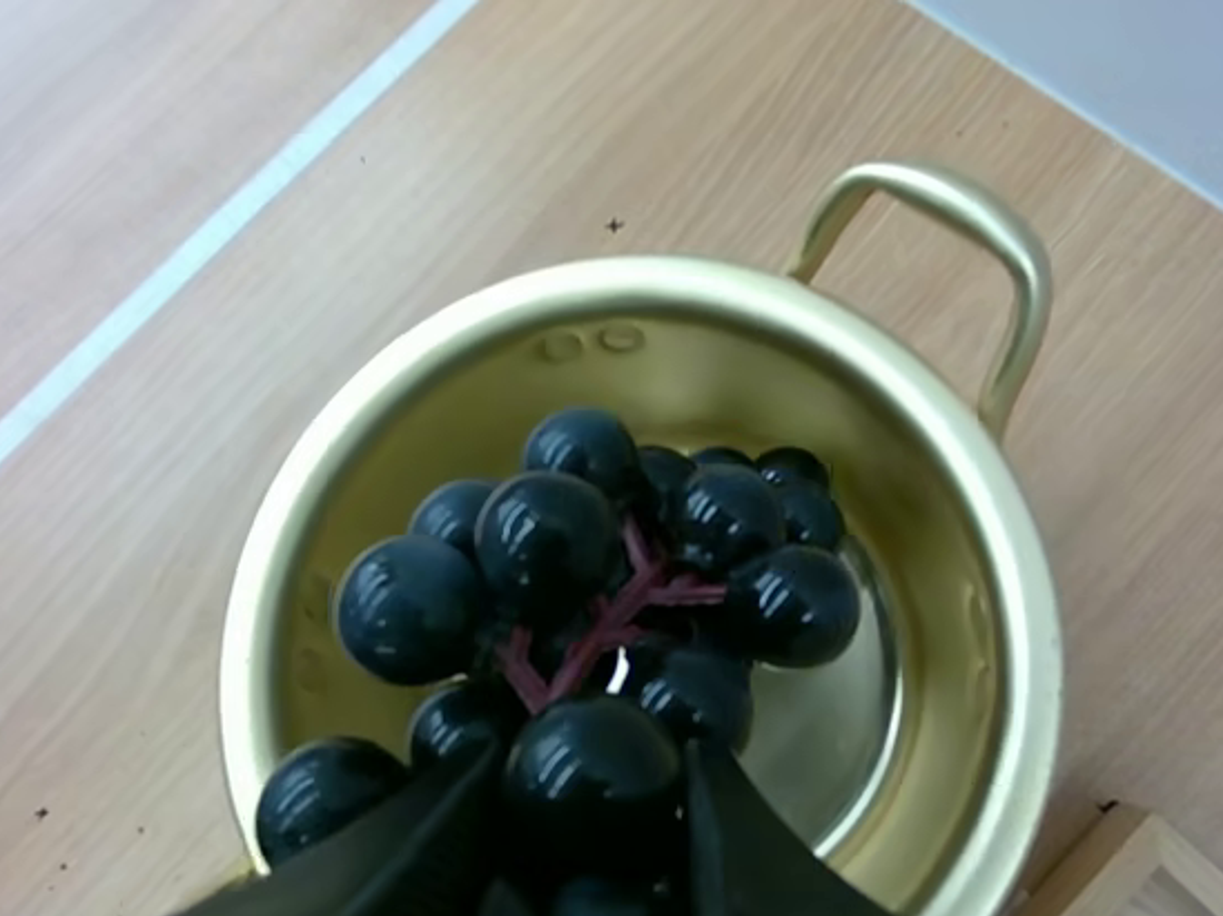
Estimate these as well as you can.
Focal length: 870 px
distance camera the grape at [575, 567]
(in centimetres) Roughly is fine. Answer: 12 cm
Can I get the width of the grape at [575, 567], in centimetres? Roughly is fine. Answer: 2 cm
